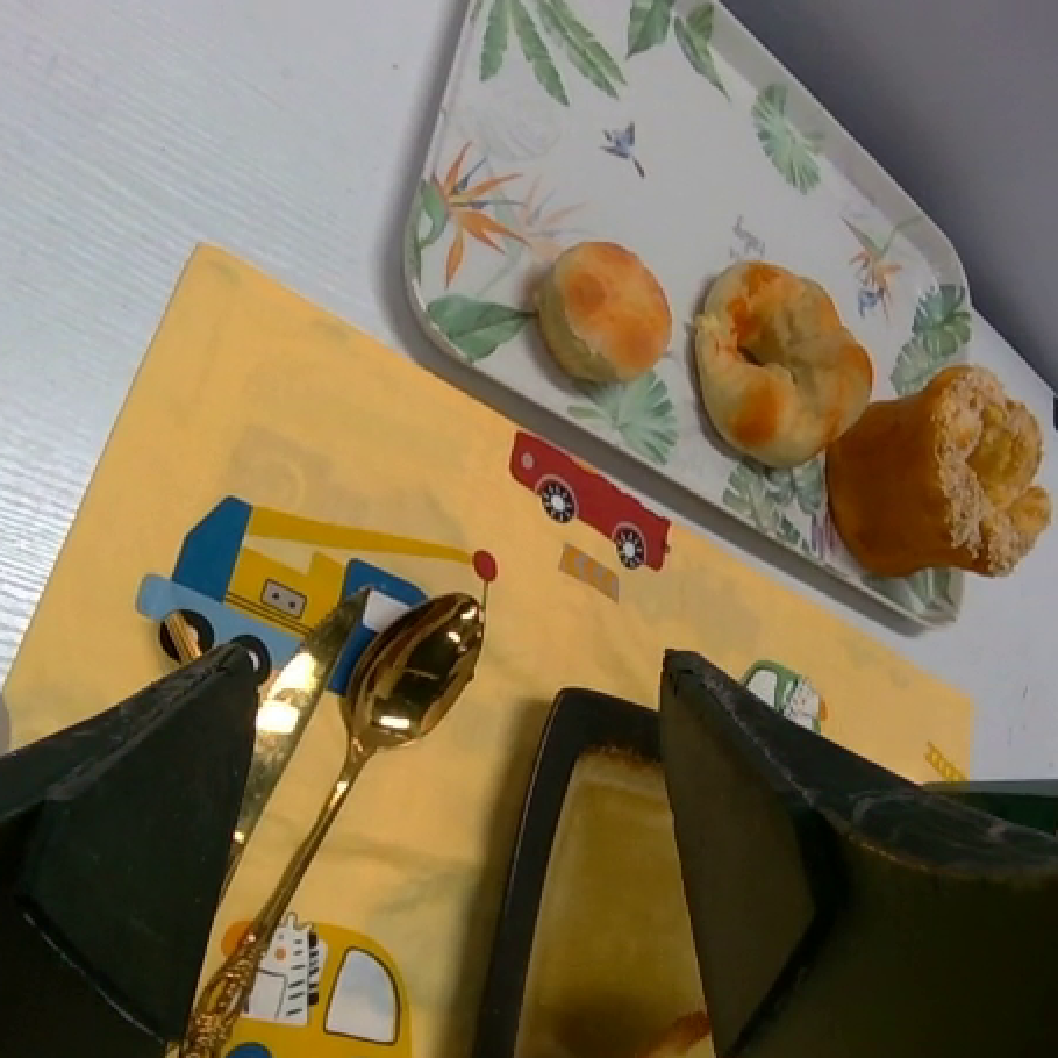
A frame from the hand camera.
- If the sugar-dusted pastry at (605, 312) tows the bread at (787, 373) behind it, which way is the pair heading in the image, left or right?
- Left.
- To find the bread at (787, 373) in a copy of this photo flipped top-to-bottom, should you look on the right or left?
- Right.
